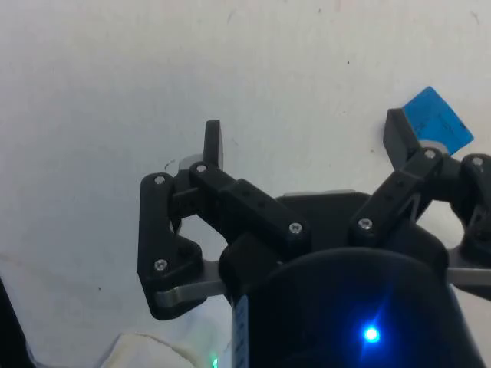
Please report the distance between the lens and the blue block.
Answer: 443 millimeters
